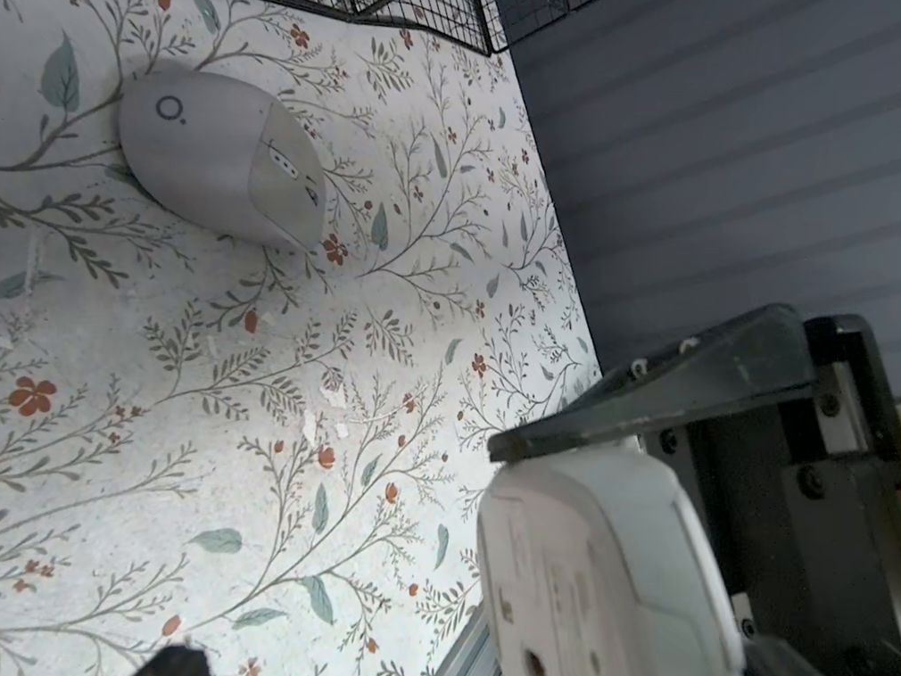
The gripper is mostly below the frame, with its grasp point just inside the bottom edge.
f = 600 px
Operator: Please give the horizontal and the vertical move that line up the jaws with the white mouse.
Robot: left: 11 cm, up: 3 cm
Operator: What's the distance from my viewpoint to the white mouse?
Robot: about 26 cm
